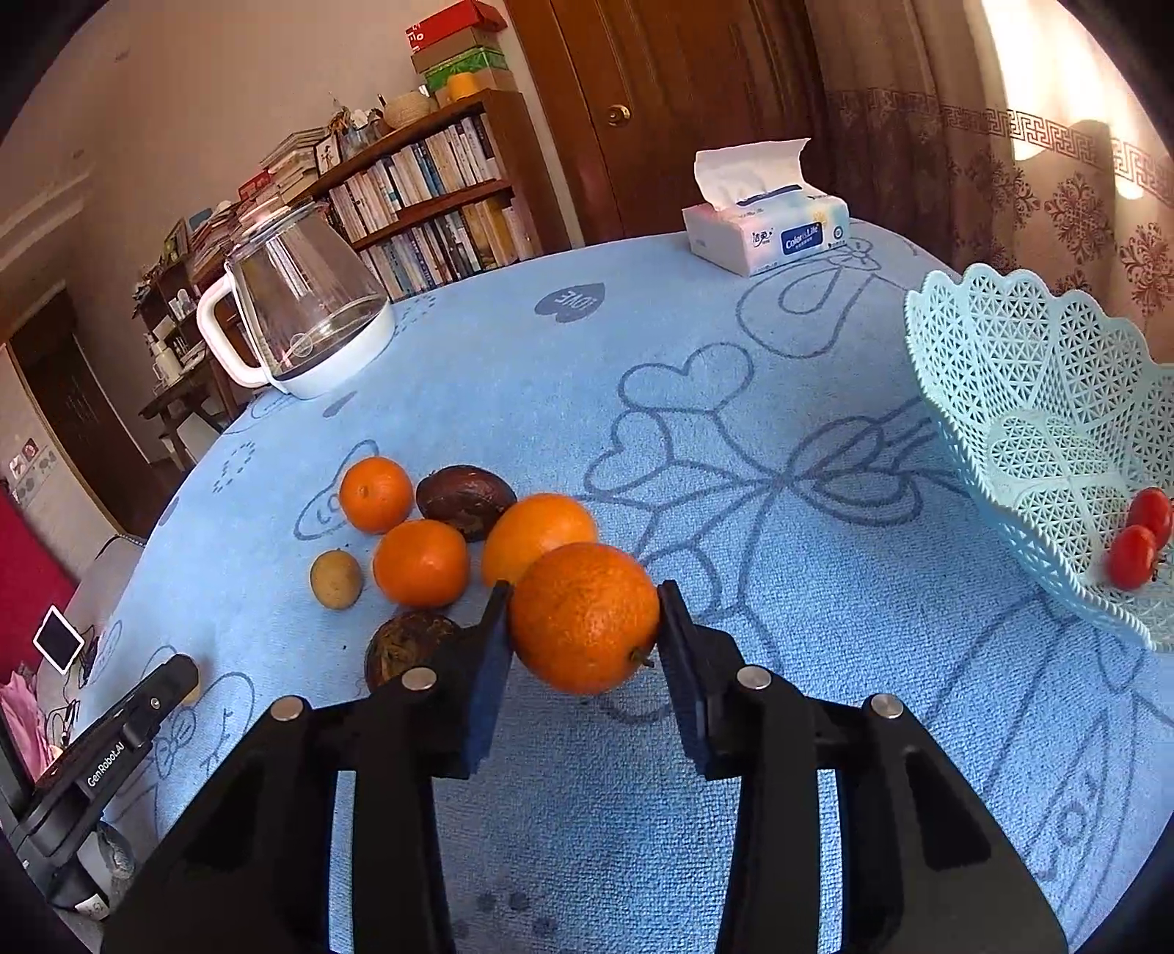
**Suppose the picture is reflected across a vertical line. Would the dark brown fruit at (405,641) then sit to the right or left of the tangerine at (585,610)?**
right

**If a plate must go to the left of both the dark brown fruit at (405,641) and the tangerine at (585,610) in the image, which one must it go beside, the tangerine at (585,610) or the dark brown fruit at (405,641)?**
the dark brown fruit

